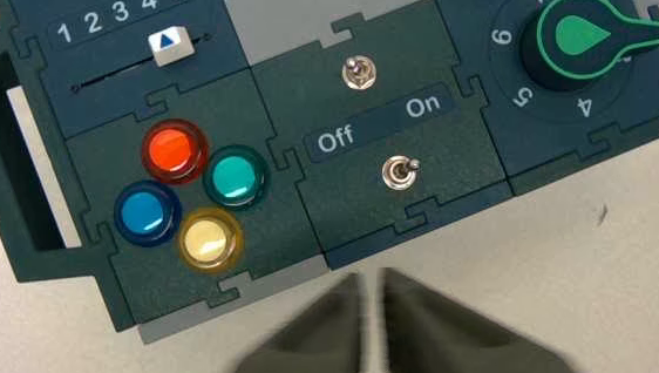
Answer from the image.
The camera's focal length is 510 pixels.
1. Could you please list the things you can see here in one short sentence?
I can see a control panel with a slider, coloured buttons, toggle switches and a dial, along with two blurry gripper fingers.
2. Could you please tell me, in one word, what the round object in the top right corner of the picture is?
Knob
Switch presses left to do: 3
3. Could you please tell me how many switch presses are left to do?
There are 3 switch presses left to do.
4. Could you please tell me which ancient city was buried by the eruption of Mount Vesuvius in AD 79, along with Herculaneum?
Pompeii was buried by that eruption along with Herculaneum.
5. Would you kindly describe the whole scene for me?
A dark control panel made of interlocking pieces lies at an angle on a pale surface, with a slider, four coloured round buttons, two toggle switches and a rotary dial. The dark, blurry tips of a gripper reach in from the bottom of the picture.
6. Estimate the camera's range to the green knob at (583, 39). Report lengths in mm. A rough figure will do.
~234mm
